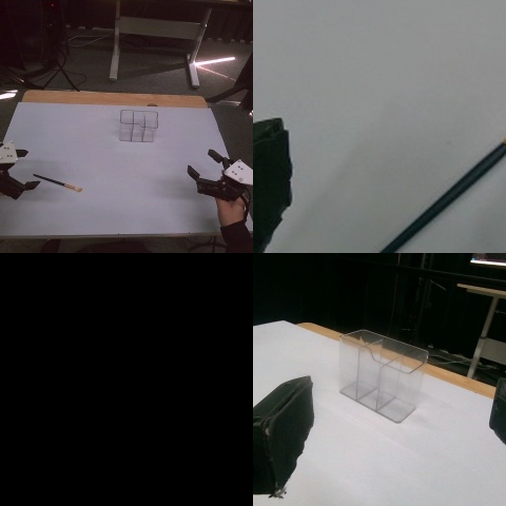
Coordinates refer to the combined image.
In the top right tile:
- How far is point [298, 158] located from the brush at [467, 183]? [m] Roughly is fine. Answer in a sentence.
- The distance separating point [298, 158] and the brush at [467, 183] is roughly 0.11 metres.
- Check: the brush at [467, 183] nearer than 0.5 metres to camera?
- yes
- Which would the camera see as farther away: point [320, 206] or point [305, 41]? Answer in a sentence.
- Given point [320, 206] and point [305, 41], the farther one from the lens is point [305, 41].
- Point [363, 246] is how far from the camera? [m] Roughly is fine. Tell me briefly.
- The camera's distance to point [363, 246] comes out to 0.22 metres.
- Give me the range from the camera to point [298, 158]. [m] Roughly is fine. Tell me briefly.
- In camera coordinates, point [298, 158] has a depth of 0.25 metres.
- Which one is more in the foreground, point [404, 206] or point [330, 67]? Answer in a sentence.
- Checking point [404, 206] against point [330, 67], the one with less depth is point [404, 206].
